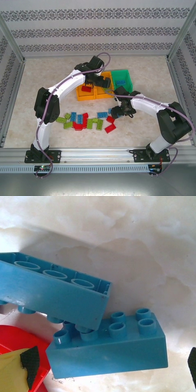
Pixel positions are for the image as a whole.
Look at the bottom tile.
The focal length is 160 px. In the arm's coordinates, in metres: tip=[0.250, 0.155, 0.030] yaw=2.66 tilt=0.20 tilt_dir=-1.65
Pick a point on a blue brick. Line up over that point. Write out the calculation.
Blue brick: at (112, 349)
Spot straight below the gripper: (113, 356)
Offset right in the image ≈ 0.000 m
Offset up in the image ≈ 0.010 m
Image right, in the arm's axes = (cos(yaw), sin(yaw)) = (cos(2.66), sin(2.66)) = (-0.886, 0.463)
Image up, in the arm's axes = (-sin(yaw), cos(yaw)) = (-0.463, -0.886)
Move = offset right × image right + offset up × image up = 0.000 × (-0.886, 0.463) + 0.010 × (-0.463, -0.886) = (-0.005, -0.009) m
Target = tip + move = (0.250, 0.155) + (-0.005, -0.009) = (0.245, 0.146) m
Length of the move = √((-0.005)² + (-0.009)²) = 0.010 m
Lined up before the move (within 0.02 m)? 0.010 < 0.02, so yes
